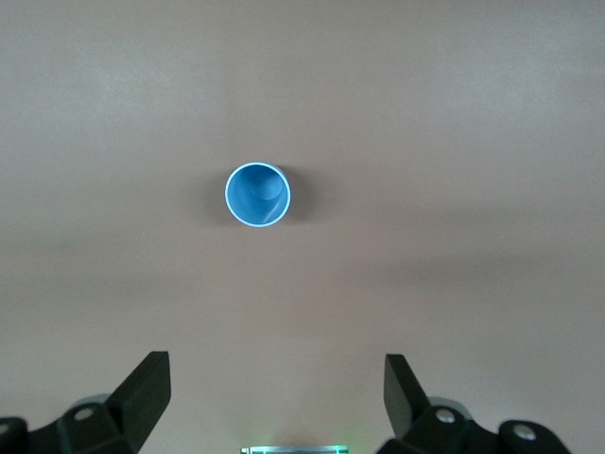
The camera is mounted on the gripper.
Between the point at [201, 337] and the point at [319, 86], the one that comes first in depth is the point at [319, 86].
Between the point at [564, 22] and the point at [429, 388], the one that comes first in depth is the point at [564, 22].
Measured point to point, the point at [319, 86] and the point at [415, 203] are twenty-two centimetres apart.
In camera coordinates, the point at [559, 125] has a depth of fifty-three centimetres.
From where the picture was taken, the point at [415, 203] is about fifty-six centimetres away.
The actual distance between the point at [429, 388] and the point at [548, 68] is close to fifty-three centimetres.
